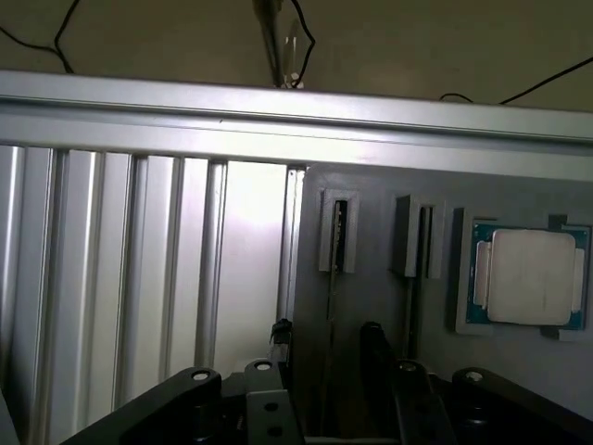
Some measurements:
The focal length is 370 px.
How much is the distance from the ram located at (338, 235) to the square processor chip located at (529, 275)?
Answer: Looks like 8.8 centimetres.
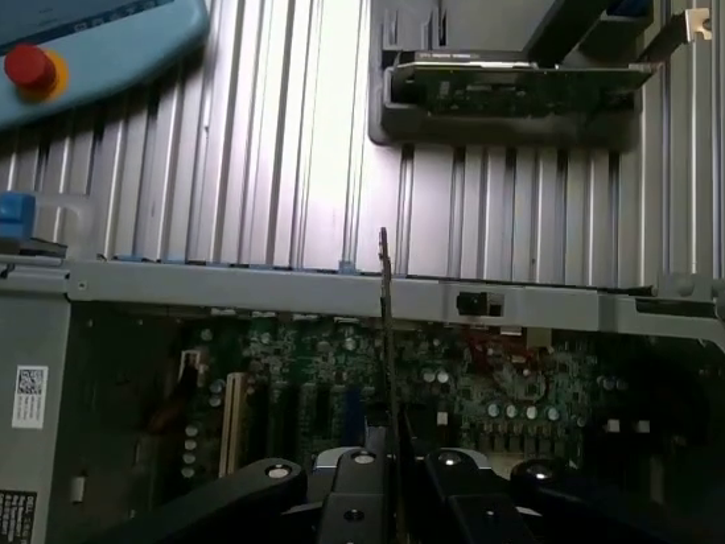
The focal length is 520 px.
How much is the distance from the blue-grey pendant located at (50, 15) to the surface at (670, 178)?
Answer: Looks like 47.3 centimetres.
